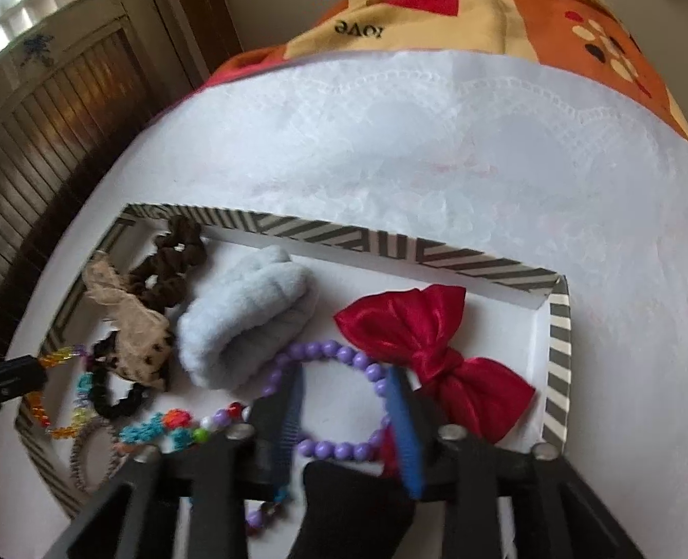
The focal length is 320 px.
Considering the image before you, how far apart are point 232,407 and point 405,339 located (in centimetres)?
9.7

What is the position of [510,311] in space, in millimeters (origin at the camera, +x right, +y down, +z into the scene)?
(95, 17, 161)

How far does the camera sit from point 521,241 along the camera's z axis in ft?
0.607

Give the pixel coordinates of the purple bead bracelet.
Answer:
[335, 351]

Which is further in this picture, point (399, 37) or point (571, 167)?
point (399, 37)

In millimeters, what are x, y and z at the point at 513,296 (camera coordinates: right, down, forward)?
(94, 9, 157)

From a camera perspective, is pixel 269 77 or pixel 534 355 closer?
pixel 534 355

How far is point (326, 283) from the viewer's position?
18.9 centimetres

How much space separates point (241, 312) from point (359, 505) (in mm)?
99

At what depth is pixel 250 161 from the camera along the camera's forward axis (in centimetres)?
25.3

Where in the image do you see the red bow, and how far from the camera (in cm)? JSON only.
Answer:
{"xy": [428, 336], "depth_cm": 14.3}

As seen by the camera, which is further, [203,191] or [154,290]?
[203,191]

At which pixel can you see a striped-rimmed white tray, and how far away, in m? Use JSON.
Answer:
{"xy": [559, 320], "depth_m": 0.126}

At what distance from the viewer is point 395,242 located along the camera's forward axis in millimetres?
162

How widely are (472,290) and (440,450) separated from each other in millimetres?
116

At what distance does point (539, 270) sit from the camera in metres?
0.135

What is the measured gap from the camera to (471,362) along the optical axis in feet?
0.438

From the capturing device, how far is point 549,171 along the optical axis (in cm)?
18.7

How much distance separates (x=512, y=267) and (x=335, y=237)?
97mm

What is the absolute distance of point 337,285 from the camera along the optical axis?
0.187 meters
